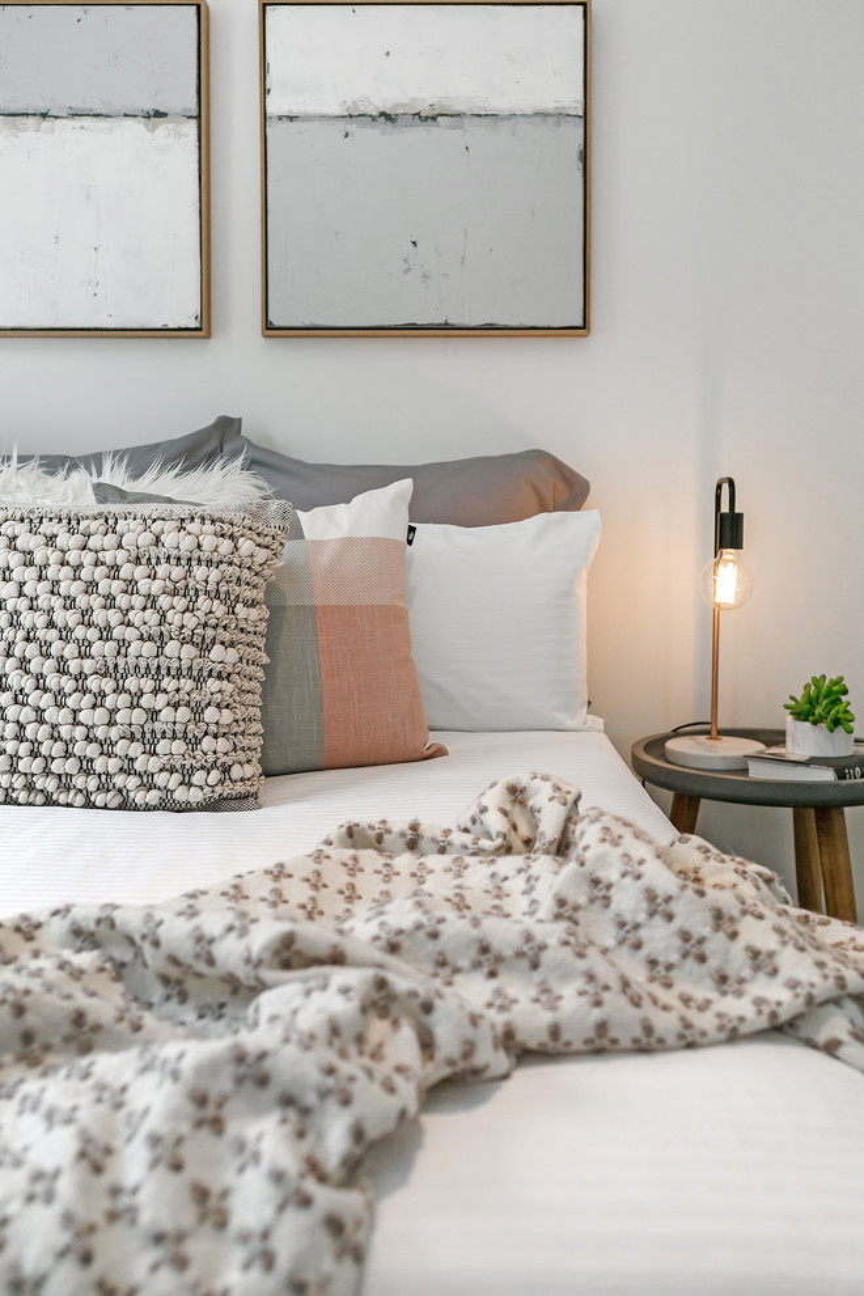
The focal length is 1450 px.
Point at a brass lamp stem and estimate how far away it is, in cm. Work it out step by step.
Pixel: (715, 673)
Edge pixels: (712, 740), (716, 608)
Span in pixels = √((716 - 712)² + (740 - 608)²) = 132 px
Actual span ≈ 25.7 cm
Distance = focal length × actual span / span in pixels = 1450 × 25.7 / 132 = 282.3 cm
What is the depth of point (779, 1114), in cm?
146.1
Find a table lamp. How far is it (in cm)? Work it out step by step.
Pixel: (720, 597)
Edge pixels: (710, 767), (731, 479)
Span in pixels = √((731 - 710)² + (767 - 479)²) = 289 px
Actual span ≈ 54.8 cm
Distance = focal length × actual span / span in pixels = 1450 × 54.8 / 289 = 274.9 cm
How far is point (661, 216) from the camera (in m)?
2.947
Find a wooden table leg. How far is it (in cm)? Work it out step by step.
Pixel: (807, 859)
Edge pixels: (801, 805), (814, 913)
Span in pixels = √((814 - 801)² + (913 - 805)²) = 109 px
Actual span ≈ 20.6 cm
Distance = focal length × actual span / span in pixels = 1450 × 20.6 / 109 = 274.0 cm
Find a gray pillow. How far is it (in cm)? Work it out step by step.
Pixel: (433, 483)
Edge pixels: (248, 465), (585, 494)
Span in pixels = √((585 - 248)² + (494 - 465)²) = 338 px
Actual span ≈ 65.1 cm
Distance = focal length × actual span / span in pixels = 1450 × 65.1 / 338 = 279.3 cm
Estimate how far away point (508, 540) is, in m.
2.643
